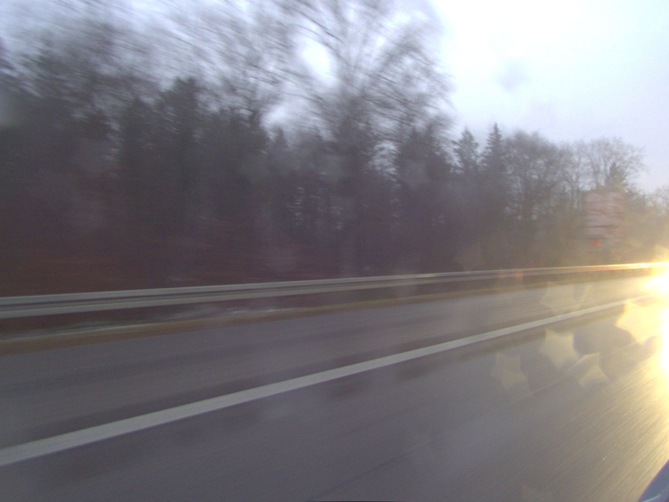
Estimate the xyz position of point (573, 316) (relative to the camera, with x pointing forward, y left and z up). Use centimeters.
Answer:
(910, -538, -142)

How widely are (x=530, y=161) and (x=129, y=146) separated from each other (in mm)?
36263

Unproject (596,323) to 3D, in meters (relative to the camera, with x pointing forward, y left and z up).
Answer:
(8.27, -5.38, -1.44)

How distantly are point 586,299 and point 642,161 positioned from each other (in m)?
77.7

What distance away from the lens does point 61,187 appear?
27.0 m

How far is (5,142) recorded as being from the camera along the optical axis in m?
33.1

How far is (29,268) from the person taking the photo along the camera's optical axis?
10444 millimetres

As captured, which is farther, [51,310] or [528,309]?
[528,309]

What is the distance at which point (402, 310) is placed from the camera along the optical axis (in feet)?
32.8

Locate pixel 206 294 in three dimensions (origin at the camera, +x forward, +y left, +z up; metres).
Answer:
(8.45, 2.54, -0.84)

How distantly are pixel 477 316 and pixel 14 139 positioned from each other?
38.2m

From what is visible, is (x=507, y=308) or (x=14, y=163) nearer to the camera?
(x=507, y=308)

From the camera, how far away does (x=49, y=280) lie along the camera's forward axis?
10.1 metres

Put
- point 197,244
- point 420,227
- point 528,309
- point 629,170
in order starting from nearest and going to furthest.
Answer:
1. point 528,309
2. point 197,244
3. point 420,227
4. point 629,170

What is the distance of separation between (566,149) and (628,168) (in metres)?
35.7

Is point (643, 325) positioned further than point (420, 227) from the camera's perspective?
No

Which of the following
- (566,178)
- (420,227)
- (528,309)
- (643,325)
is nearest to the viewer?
(643,325)

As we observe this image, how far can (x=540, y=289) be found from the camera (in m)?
15.5

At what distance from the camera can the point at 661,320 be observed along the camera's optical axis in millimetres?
8737

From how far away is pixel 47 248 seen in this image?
10912mm

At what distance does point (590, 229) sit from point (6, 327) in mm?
31052

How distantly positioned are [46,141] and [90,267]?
1897cm

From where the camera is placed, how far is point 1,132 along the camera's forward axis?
32932mm
